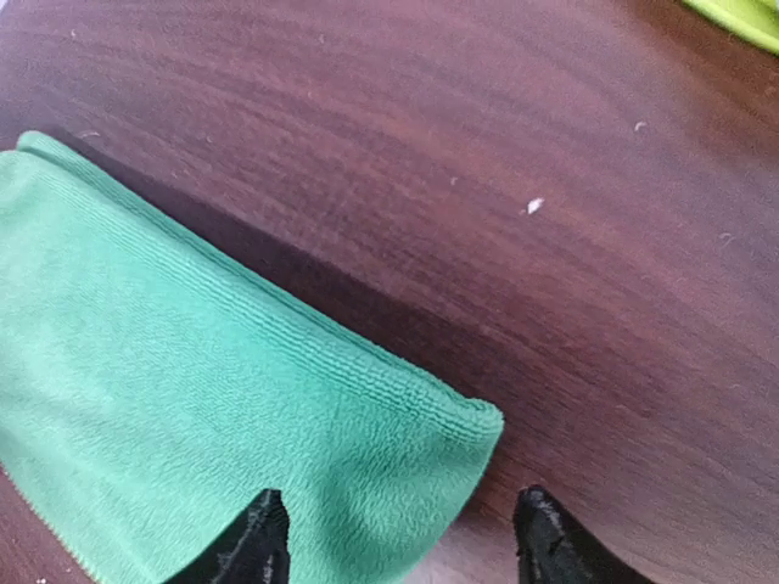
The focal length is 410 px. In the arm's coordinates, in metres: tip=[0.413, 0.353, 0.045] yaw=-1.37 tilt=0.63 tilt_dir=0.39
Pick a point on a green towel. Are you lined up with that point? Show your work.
Green towel: pixel (174, 388)
Spot straight below the gripper: (409, 494)
Offset right in the picture ≈ -0.077 m
Offset up in the picture ≈ 0.028 m
Picture right, in the arm's axes = (cos(yaw), sin(yaw)) = (cos(-1.37), sin(-1.37)) = (0.199, -0.980)
Picture up, in the arm's axes = (-sin(yaw), cos(yaw)) = (0.980, 0.199)
Move = offset right × picture right + offset up × picture up = -0.077 × (0.199, -0.980) + 0.028 × (0.980, 0.199) = (0.012, 0.081) m
New position = tip + move = (0.413, 0.353) + (0.012, 0.081) = (0.425, 0.434) m
Distance to move = √(0.012² + 0.081²) = 0.082 m
Lined up (within 0.02 m)? 0.082 ≥ 0.02, so no
